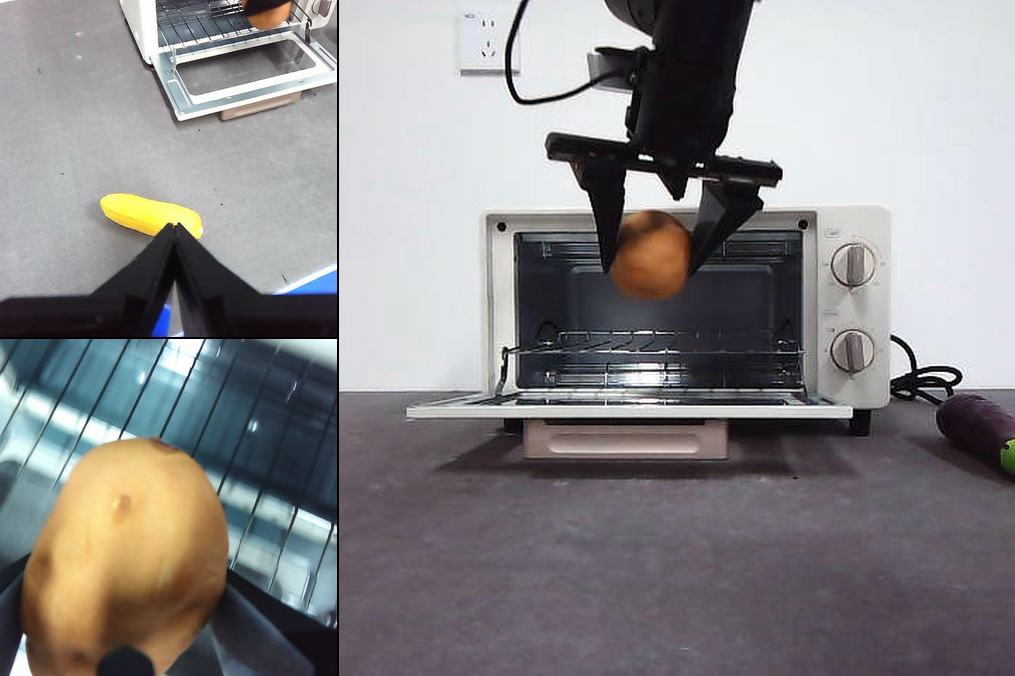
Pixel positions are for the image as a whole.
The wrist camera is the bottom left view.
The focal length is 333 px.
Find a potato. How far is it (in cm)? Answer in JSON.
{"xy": [127, 557], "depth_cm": 7.9}
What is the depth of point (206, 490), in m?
0.092
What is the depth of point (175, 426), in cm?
26.7
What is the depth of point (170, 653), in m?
0.091
